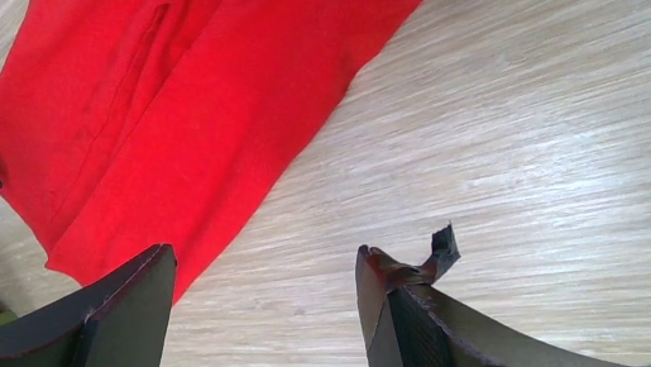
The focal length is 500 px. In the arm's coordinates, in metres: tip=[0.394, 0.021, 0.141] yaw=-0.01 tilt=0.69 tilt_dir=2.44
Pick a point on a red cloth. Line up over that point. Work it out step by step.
Red cloth: pixel (199, 29)
Going straight down, the gripper lands at: (405, 135)
Error right in the picture ≈ -0.119 m
Error up in the picture ≈ 0.042 m
Picture right, in the arm's axes = (cos(yaw), sin(yaw)) = (cos(-0.01), sin(-0.01)) = (1.000, -0.010)
Picture up, in the arm's axes = (-sin(yaw), cos(yaw)) = (0.010, 1.000)
Move = error right × picture right + error up × picture up = -0.119 × (1.000, -0.010) + 0.042 × (0.010, 1.000) = (-0.119, 0.043) m
Target = tip + move = (0.394, 0.021) + (-0.119, 0.043) = (0.275, 0.064) m
Length of the move = √((-0.119)² + 0.043²) = 0.127 m
Lined up already (within 0.02 m)? 0.127 ≥ 0.02, so no
